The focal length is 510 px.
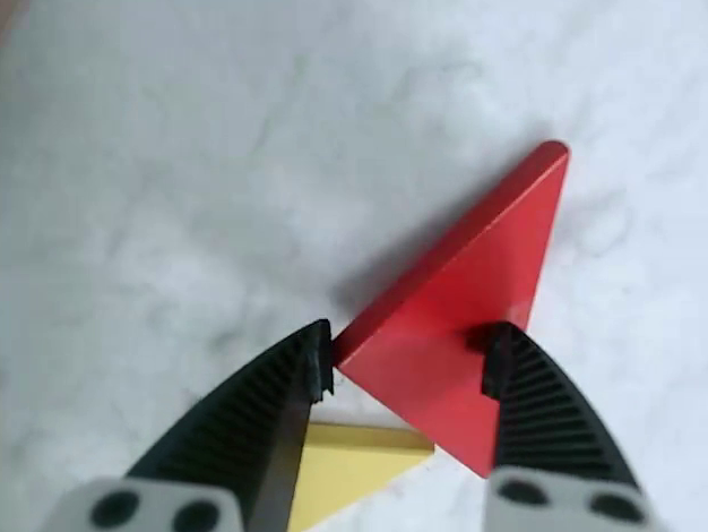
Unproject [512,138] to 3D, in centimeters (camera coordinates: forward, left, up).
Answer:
(10.6, -3.3, 2.7)

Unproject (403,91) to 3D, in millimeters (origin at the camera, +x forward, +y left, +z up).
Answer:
(102, -10, 35)

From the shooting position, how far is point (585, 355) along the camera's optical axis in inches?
5.12

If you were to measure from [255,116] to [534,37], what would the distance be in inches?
2.25

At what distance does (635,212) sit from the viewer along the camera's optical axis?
113mm

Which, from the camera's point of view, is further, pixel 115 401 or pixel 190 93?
pixel 115 401

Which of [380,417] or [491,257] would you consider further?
[380,417]

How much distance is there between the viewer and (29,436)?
5.80 inches

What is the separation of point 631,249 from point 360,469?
8.9cm

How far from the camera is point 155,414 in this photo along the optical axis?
0.467 feet

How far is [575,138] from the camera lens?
10.6 centimetres

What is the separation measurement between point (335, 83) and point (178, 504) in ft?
0.26

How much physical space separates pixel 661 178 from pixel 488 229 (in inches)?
1.58

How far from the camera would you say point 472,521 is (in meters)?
0.16

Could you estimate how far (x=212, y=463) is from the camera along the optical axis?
8.5 centimetres

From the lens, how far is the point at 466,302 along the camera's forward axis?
11.6cm

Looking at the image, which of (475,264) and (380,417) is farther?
(380,417)

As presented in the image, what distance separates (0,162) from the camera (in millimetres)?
112

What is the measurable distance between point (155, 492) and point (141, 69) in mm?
78

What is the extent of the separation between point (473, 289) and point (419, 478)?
0.224 ft

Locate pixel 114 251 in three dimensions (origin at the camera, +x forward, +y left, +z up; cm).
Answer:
(12.0, 5.5, 0.3)
